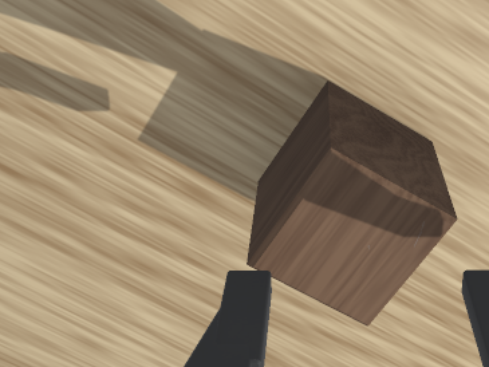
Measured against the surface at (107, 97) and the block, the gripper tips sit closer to the block.
